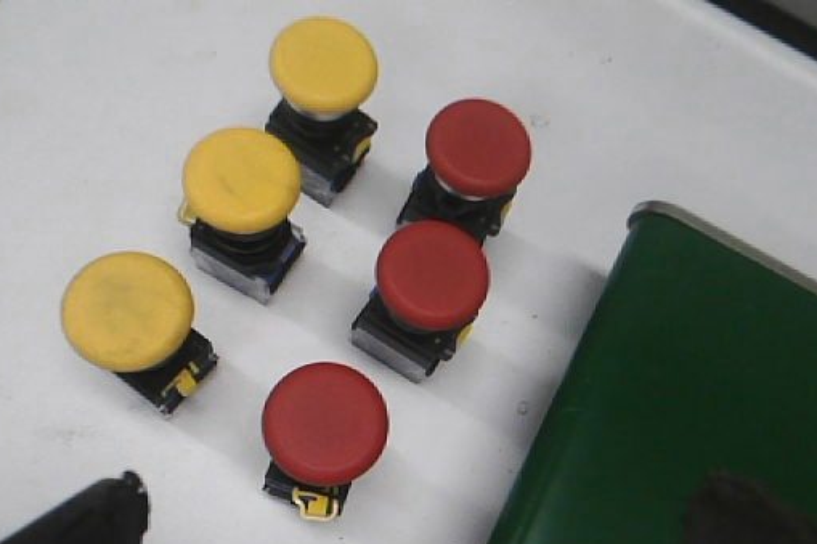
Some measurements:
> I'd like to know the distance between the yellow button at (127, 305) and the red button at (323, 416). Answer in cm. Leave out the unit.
6.8
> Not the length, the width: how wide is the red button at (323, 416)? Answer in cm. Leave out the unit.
3.7
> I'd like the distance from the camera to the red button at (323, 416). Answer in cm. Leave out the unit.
23.7
